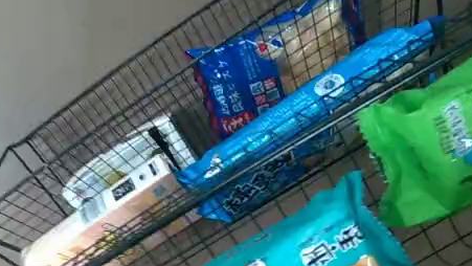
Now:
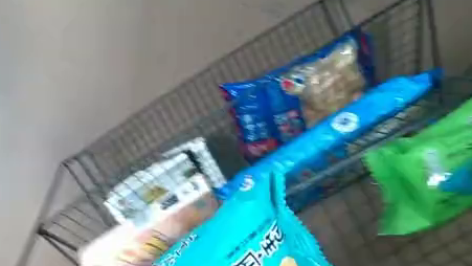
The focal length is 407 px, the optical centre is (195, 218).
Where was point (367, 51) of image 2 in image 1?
[354, 4]
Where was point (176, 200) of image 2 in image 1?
[131, 186]
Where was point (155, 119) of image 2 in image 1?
[114, 94]
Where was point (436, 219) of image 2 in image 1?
[458, 204]
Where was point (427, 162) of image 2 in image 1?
[447, 123]
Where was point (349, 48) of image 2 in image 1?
[332, 1]
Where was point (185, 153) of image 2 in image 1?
[149, 132]
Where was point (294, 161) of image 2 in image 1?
[270, 135]
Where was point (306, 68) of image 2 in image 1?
[283, 27]
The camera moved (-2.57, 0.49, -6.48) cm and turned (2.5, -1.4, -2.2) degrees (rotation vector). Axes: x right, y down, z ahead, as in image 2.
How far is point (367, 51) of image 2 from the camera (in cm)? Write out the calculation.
Match in image 1: (354, 4)
Lens distortion: small
Without the rotation = (354, 4) rotated by (-2.5, 1.4, 2.2) degrees = (370, 30)
Shift in y = 30 - 51 = -21 px
Pixels from centre = 30 - 218 = -188 px
Depth = (focal length × move down - pixels from centre × move ahead) / shift = (407 × 0.49 - (-188) × (-6.48)) / (-21) = (199.43 - 1218.24) / (-21) = -1018.81 / (-21) = 48.5 cm
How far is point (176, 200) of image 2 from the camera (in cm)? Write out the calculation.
Match in image 1: (131, 186)
Lens distortion: small
Without the rotation = (131, 186) rotated by (-2.5, 1.4, 2.2) degrees = (142, 202)
Shift in x = 142 - 176 = -34 px
Pixels from centre = 142 - 195 = -53 px
Depth = (focal length × move right - pixels from centre × move ahead) / shift = (407 × (-2.57) - (-53) × (-6.48)) / (-34) = (-1045.99 - 343.44) / (-34) = -1389.43 / (-34) = 40.9 cm
